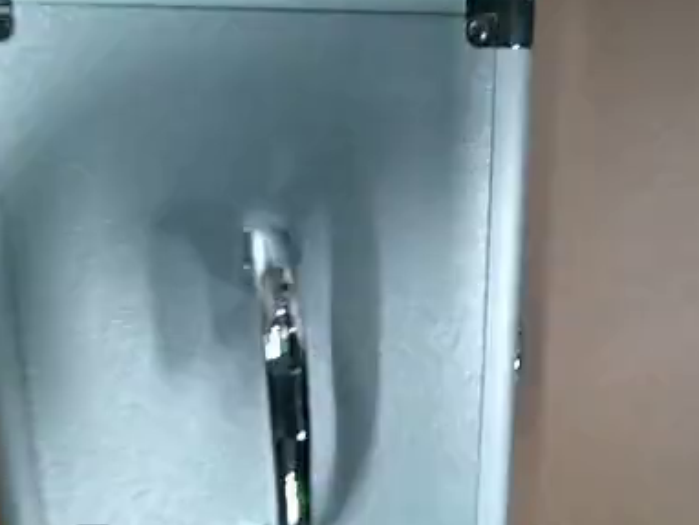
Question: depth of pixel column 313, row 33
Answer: Approximately 186 mm.

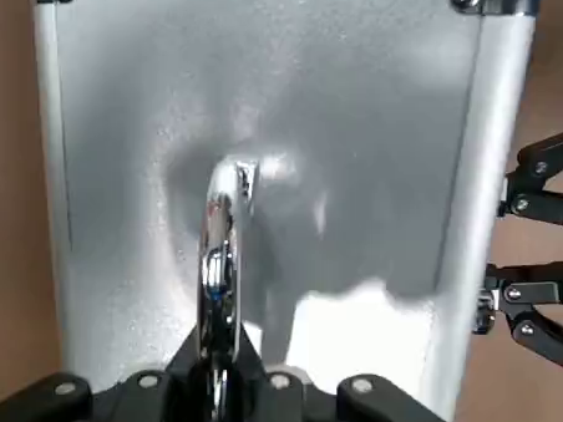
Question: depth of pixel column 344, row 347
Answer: Approximately 181 mm.

